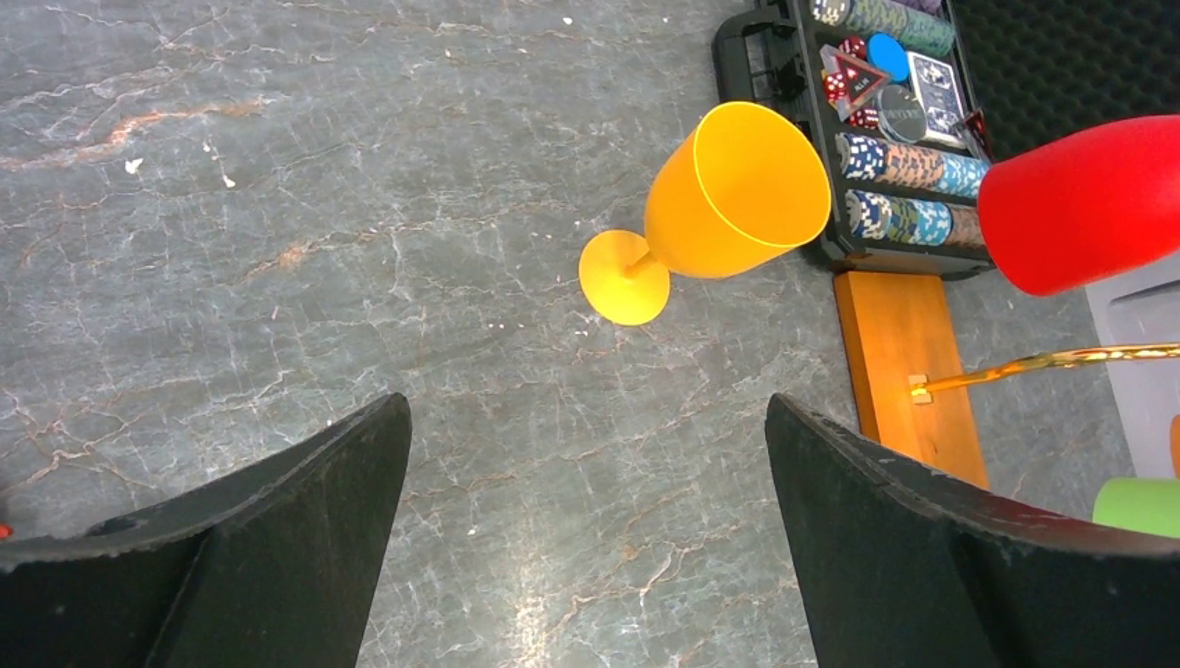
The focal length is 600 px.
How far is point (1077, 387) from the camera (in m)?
0.648
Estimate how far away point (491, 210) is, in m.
0.421
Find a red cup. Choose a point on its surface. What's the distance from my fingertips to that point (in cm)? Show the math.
Where the fingertips would meet: pixel (591, 411), depth ≈ 14.9 cm
Red cup: pixel (1079, 201), depth ≈ 30.4 cm
Ahead = object depth - fingertip depth = 30.4 - 14.9 = 15.5 cm
Right of the fingertips ≈ 24.7 cm
Down from the fingertips ≈ -8.7 cm
Straight-line distance = √(ahead² + right² + down²) = √(15.5² + 24.7² + (-8.7)²) = 30.4 cm
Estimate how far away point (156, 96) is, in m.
0.353
